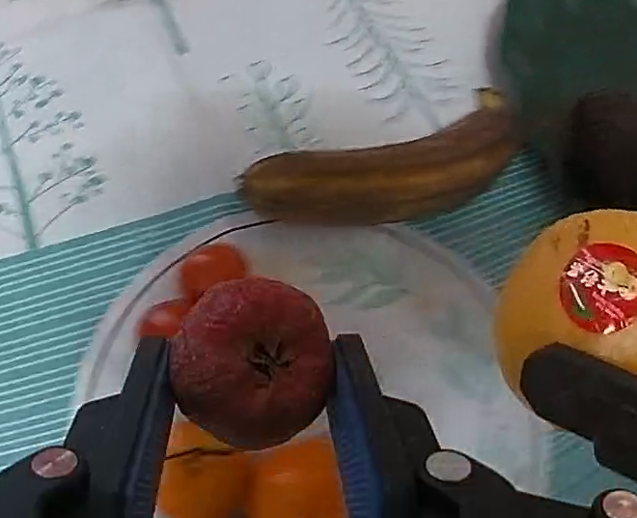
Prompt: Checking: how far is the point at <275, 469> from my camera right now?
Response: 19.3 cm.

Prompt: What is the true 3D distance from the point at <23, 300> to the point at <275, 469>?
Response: 12.8 cm.

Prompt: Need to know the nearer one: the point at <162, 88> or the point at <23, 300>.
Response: The point at <23, 300>.

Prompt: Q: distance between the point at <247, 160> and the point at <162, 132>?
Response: 4.4 cm.

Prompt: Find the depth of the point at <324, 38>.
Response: 31.5 cm.

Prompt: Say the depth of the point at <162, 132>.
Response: 27.3 cm.

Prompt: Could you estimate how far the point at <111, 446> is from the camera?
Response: 8.5 cm.

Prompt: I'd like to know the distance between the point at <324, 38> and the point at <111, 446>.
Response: 27.8 cm.

